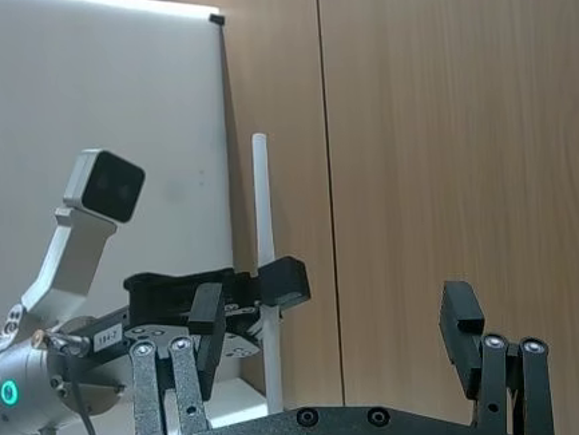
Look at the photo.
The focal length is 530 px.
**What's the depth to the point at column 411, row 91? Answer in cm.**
Depth: 52 cm.

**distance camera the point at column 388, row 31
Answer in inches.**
The point at column 388, row 31 sits about 21 in away.

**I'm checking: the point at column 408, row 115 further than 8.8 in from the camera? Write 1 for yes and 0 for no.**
1

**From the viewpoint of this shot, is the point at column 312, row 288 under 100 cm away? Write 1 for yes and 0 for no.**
1

